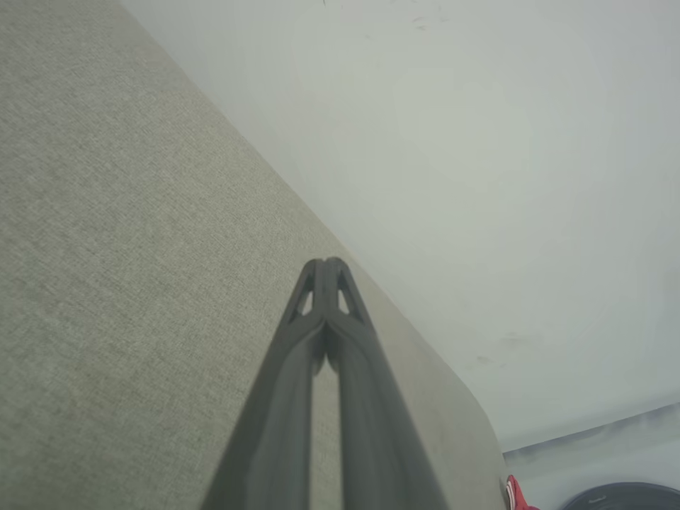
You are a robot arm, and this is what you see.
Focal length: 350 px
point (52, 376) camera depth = 5.6 inches
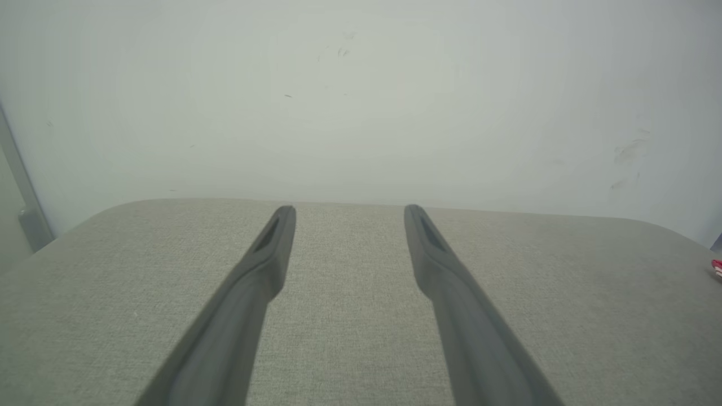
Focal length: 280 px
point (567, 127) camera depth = 24.9 inches
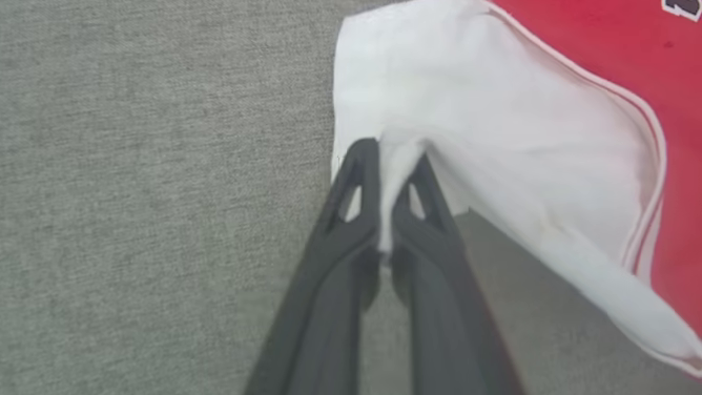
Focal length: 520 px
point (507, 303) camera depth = 7.3 inches
